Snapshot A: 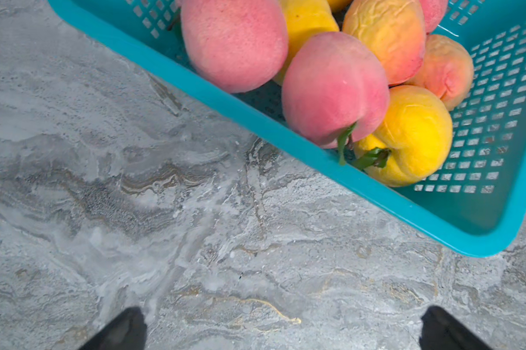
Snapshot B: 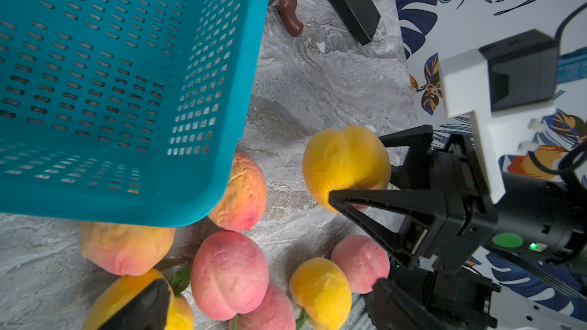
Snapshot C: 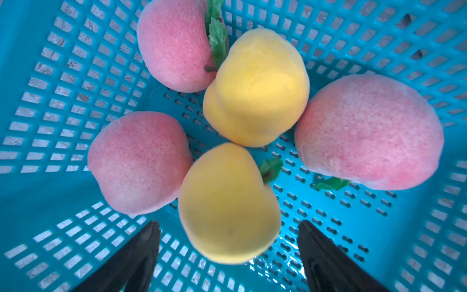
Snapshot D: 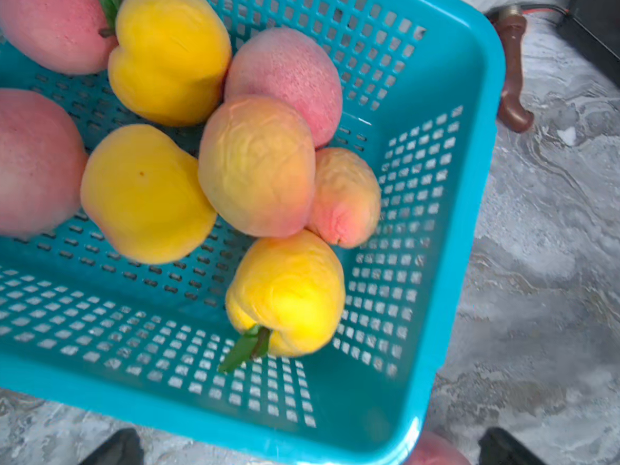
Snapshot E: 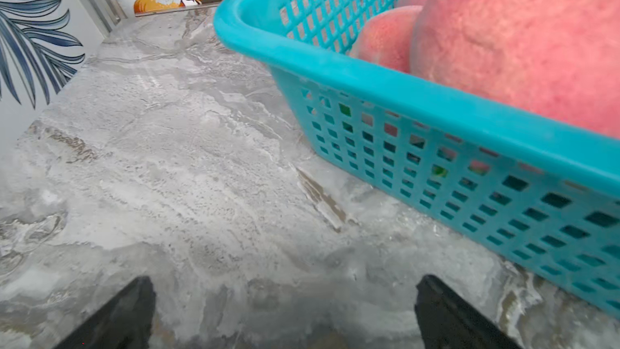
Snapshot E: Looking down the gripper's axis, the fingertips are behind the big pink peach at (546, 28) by 1.6 centimeters.
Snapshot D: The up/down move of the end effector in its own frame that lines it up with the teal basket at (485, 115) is 6.0 centimeters up.
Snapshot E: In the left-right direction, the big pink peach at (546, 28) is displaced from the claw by 7.0 centimeters to the right.
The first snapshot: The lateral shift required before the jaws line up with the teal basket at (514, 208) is 14.8 centimeters to the right.
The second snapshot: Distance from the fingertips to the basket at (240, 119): 10.8 centimeters.
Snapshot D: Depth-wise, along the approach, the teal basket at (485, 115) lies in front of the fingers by 15.9 centimeters.
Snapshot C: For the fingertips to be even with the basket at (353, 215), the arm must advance 4.4 centimeters.
